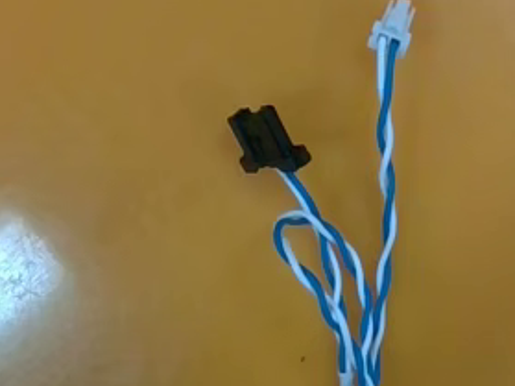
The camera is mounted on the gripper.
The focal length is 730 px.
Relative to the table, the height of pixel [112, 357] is 0 millimetres.
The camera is 127 millimetres above the table.
